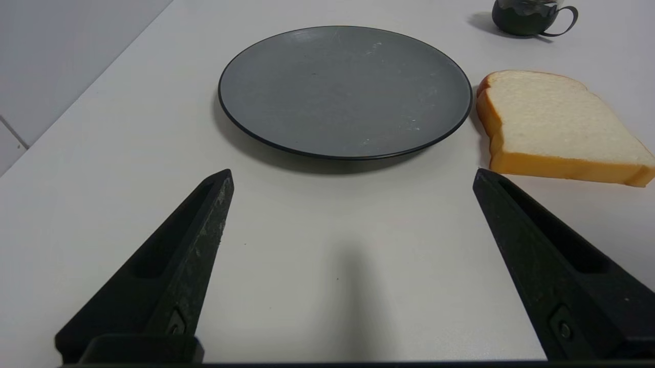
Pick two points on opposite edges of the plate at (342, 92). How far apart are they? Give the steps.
Physical size ≈ 21.9 cm
Edge pixels: (218, 93), (472, 93)
Size in pixels = 472 − 218 = 254 px
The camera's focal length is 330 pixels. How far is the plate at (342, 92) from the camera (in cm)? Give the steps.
Distance from the camera = focal length × physical size / size in pixels = 330 × 21.9 / 254 = 28.5 cm
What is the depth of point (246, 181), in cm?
24.8
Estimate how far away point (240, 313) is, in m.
0.182
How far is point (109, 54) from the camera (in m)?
0.363
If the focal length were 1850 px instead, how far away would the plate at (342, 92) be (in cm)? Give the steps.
Distance from the camera = focal length × physical size / size in pixels = 1850 × 21.9 / 254 = 159.5 cm
